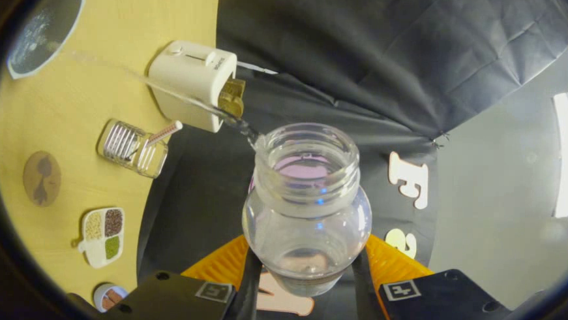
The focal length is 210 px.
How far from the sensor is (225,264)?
0.099m

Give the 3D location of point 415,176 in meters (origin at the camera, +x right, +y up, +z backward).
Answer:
(0.688, -0.108, -0.981)

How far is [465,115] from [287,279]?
133.1 cm

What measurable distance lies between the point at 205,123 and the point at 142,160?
214mm

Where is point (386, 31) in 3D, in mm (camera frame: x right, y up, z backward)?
(354, 532, -569)

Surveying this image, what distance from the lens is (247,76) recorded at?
938 millimetres

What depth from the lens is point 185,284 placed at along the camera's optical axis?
0.070 m

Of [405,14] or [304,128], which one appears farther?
[405,14]

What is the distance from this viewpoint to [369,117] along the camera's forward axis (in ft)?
3.424

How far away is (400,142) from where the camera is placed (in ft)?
3.437

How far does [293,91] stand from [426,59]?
641 mm

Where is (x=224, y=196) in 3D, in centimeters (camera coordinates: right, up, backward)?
(-20.9, -14.8, -72.2)

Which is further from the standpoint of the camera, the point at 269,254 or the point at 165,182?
the point at 165,182

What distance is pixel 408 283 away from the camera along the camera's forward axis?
0.064 m

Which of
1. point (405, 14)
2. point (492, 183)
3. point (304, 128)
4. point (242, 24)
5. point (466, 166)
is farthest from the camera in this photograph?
point (466, 166)

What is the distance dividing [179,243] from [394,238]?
87.3cm

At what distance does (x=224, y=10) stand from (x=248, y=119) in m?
0.539

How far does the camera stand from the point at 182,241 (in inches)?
24.23

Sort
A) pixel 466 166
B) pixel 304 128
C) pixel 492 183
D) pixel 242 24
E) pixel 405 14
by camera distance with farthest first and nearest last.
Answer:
pixel 466 166 → pixel 492 183 → pixel 242 24 → pixel 405 14 → pixel 304 128

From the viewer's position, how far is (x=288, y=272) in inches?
3.87

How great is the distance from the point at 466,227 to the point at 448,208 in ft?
0.781

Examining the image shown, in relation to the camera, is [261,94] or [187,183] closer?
[187,183]

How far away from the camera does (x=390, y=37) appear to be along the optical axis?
594mm
